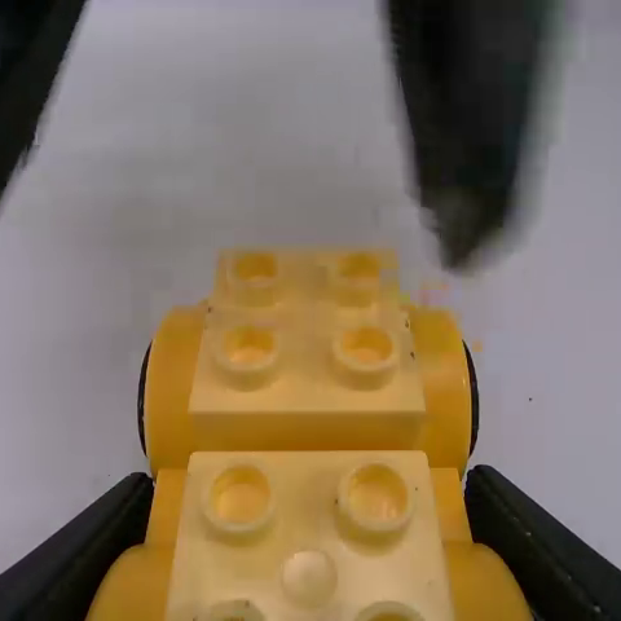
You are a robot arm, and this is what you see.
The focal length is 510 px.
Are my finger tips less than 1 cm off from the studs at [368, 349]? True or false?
False.
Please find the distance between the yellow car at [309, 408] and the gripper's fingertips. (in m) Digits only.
0.032
